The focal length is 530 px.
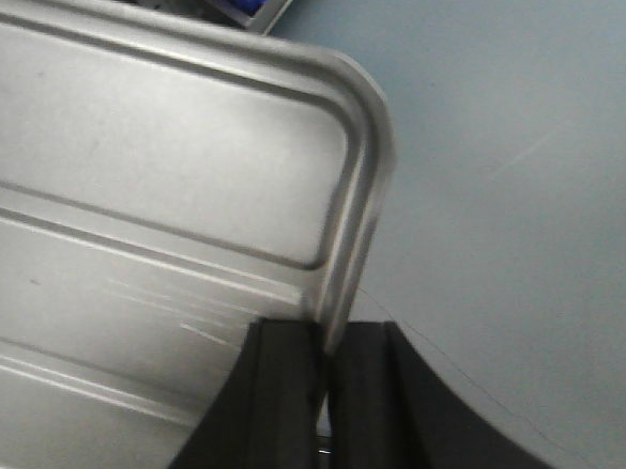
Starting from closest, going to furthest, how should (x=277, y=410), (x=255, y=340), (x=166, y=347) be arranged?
(x=277, y=410) → (x=255, y=340) → (x=166, y=347)

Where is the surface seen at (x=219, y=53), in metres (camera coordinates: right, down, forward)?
(-0.019, -0.037, 0.108)

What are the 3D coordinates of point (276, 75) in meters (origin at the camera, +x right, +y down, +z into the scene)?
(-0.007, -0.033, 0.108)

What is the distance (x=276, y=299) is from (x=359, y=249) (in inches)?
0.89

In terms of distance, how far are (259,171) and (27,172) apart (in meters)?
0.06

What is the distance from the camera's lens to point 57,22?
0.11 m

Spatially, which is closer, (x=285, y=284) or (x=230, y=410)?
(x=230, y=410)

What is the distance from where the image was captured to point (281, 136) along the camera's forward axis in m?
0.11

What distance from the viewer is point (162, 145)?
11.8 centimetres

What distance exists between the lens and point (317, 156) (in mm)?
114

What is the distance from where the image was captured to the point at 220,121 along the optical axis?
0.12 metres

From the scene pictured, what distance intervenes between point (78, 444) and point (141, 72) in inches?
4.05

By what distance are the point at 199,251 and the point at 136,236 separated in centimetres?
1.6

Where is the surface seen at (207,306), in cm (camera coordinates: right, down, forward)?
(-2.5, 1.7, 12.6)

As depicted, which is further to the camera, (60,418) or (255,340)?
(60,418)

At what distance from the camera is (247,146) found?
0.378 ft

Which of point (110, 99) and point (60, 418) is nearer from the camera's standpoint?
point (110, 99)

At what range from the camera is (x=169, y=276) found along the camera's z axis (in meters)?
0.13

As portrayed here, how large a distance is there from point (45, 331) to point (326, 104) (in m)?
0.09

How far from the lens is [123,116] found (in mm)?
117

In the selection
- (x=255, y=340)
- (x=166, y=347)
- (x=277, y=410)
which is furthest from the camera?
(x=166, y=347)

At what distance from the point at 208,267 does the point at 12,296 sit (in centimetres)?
5.3

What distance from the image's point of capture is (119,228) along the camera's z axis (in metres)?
0.13
